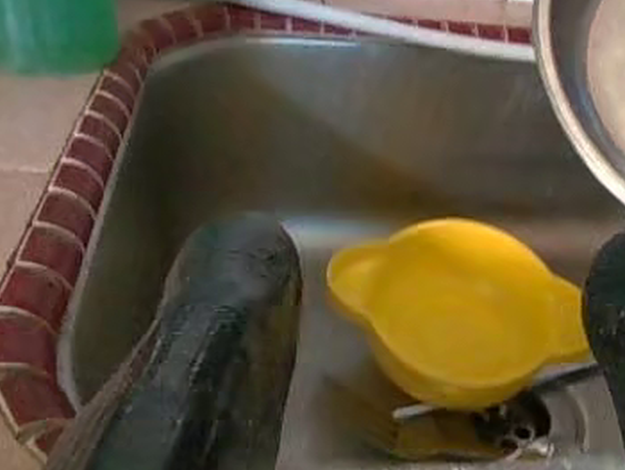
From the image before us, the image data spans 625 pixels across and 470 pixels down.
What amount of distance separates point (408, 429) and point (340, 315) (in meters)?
0.088

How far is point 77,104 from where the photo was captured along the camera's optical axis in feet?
0.994

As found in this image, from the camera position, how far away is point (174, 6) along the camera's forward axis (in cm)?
40.8

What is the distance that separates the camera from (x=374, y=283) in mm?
393

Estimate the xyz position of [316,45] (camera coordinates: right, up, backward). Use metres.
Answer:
(0.003, 0.109, -0.419)

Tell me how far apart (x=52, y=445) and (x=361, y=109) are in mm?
312

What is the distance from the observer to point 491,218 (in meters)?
0.492

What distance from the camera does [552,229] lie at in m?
0.495

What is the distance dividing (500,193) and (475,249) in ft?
0.291

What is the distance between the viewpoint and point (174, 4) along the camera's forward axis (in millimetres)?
408

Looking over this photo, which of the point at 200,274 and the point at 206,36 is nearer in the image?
the point at 200,274

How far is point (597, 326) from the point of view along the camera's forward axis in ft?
0.317

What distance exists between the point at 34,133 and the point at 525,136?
0.988ft

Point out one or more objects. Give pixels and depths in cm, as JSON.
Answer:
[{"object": "yellow plastic cup", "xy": [452, 310], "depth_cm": 39.5}]

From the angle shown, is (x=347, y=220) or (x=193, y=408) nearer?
(x=193, y=408)

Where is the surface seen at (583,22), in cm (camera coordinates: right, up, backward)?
(10.1, 7.9, -26.0)

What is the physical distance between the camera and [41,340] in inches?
7.87

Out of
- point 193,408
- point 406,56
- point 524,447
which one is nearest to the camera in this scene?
point 193,408
